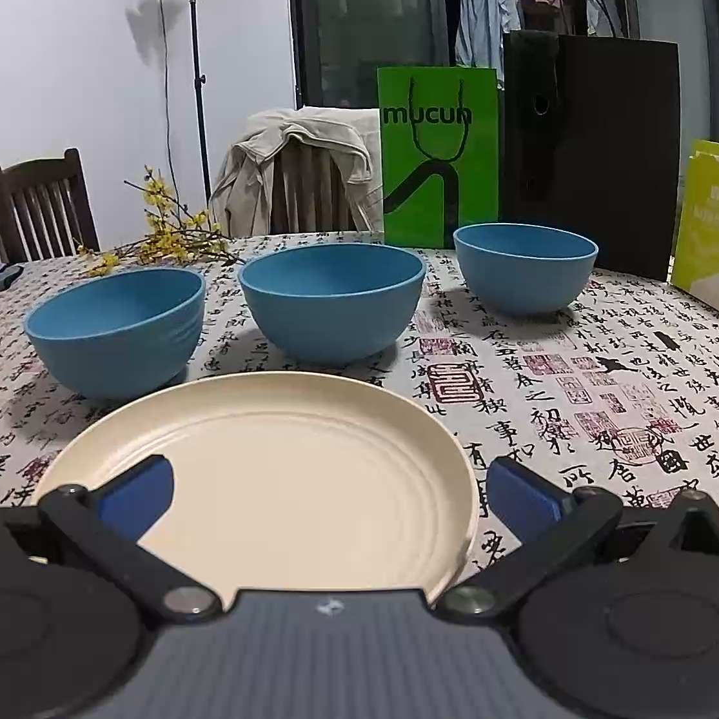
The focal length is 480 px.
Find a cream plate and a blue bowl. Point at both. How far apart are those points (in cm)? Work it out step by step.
Cream plate: at (310, 482), depth ≈ 24.4 cm
Blue bowl: at (328, 304), depth ≈ 32.0 cm
Gap across the image ≈ 9.9 cm
Depth gap = 32.0 - 24.4 = 7.6 cm
Distance = √(gap across the image² + depth gap²) = √(9.9² + 7.6²) = 12.5 cm
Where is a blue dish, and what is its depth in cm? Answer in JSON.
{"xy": [522, 269], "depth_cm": 39.7}
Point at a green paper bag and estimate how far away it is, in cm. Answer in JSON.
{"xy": [439, 115], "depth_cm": 61.7}
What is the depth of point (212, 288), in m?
0.588
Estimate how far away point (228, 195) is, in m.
1.390
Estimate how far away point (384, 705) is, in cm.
3.9
